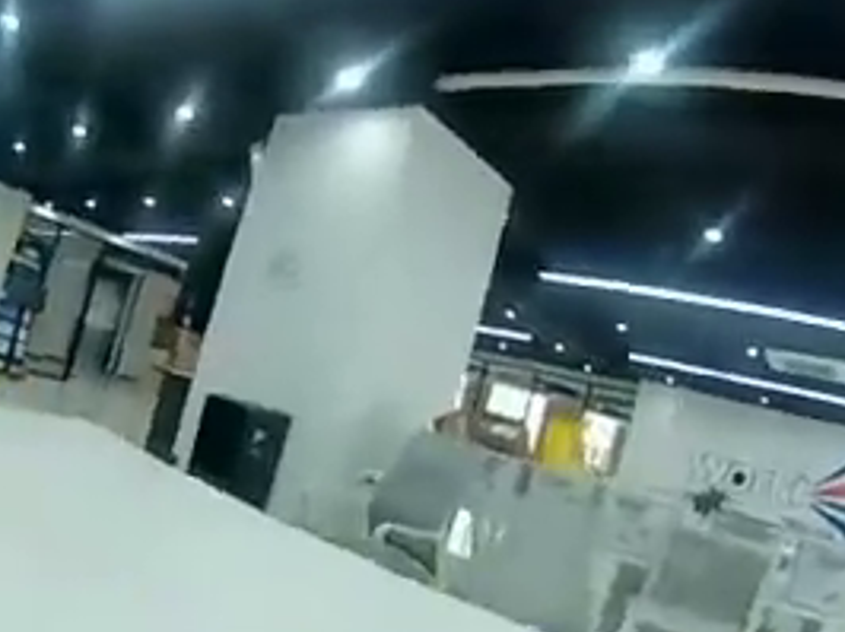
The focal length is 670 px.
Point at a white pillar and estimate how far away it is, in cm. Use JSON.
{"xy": [370, 230], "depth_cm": 324.7}
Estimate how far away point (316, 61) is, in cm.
344.0
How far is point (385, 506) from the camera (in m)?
2.603
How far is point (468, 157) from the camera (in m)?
3.698
